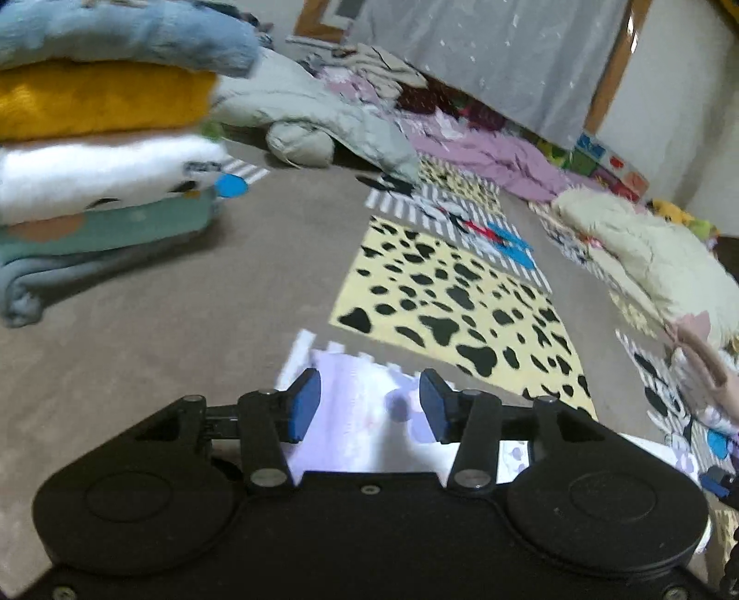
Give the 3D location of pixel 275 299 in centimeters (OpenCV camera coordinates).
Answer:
(-8.2, 0.1, 28.4)

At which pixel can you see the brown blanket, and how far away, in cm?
(162, 332), 21.1 cm

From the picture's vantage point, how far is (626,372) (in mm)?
417

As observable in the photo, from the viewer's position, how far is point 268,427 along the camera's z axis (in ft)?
0.267

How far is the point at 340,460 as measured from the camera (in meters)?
0.189

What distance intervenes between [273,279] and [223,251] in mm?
61

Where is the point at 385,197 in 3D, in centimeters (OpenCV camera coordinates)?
(2.4, -17.1, 56.9)

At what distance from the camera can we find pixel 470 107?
1.377m

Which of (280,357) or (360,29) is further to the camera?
(360,29)

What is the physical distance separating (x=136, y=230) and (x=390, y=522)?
0.264 meters

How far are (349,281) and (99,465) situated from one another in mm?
302

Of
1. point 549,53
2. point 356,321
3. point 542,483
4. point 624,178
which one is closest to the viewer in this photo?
point 542,483

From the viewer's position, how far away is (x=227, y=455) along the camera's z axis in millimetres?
163

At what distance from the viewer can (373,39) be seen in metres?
1.214

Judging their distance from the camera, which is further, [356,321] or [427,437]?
[356,321]

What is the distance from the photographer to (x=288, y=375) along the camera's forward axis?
228 millimetres

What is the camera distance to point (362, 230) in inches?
17.55

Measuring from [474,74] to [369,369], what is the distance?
150.3cm
